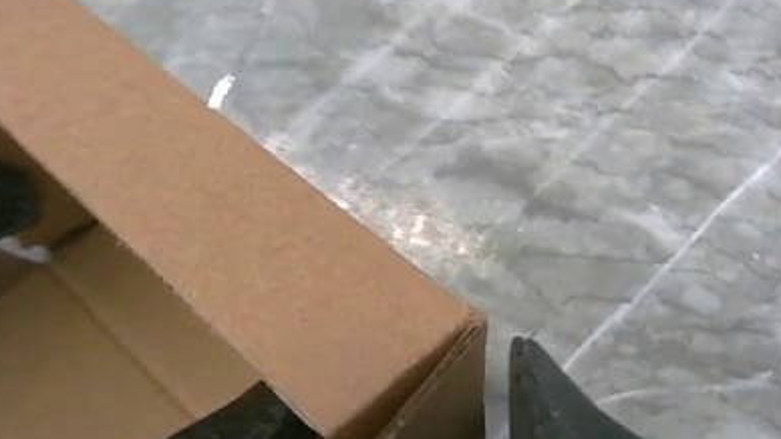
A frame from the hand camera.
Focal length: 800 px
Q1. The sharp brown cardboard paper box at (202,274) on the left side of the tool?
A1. Yes.

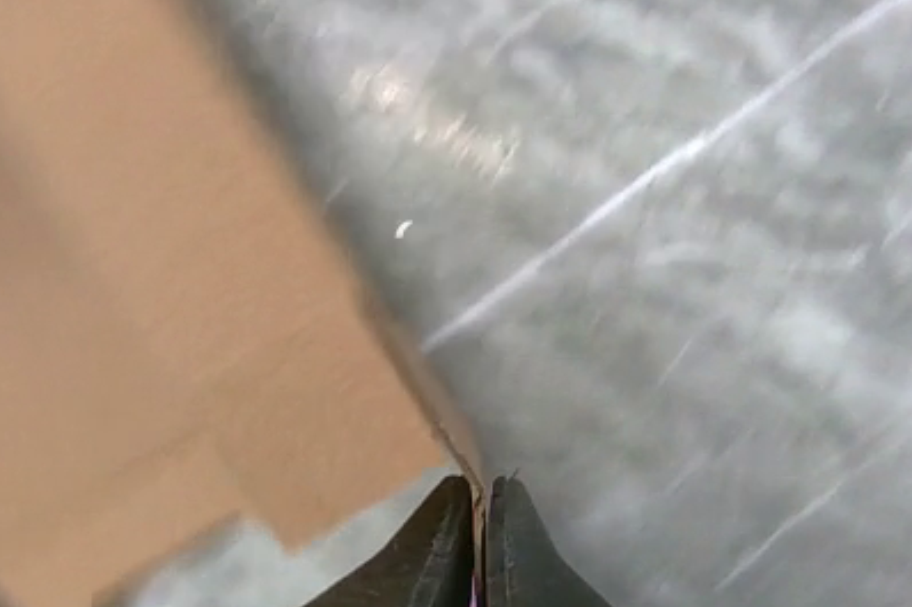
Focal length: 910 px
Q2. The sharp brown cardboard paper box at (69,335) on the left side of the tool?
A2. Yes.

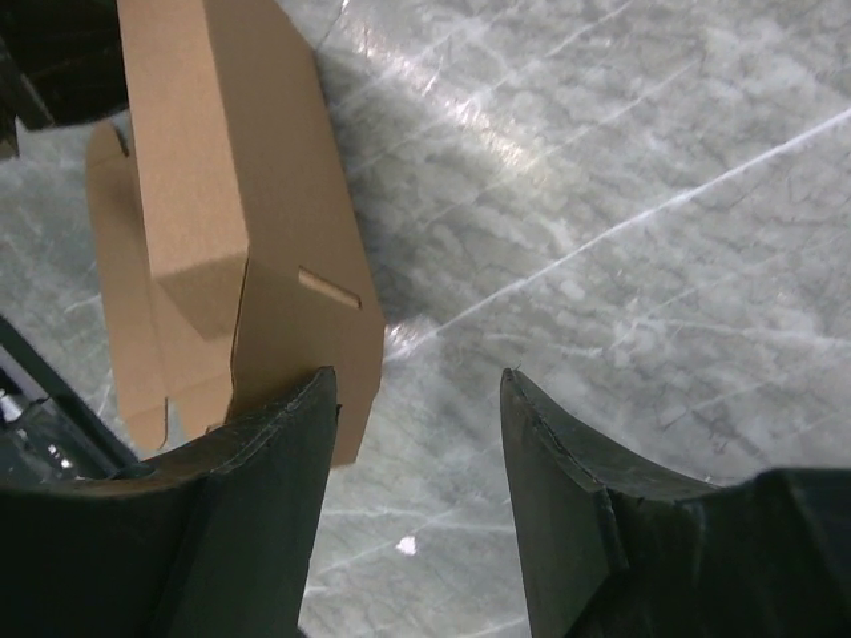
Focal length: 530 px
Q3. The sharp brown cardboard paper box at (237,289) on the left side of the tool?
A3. Yes.

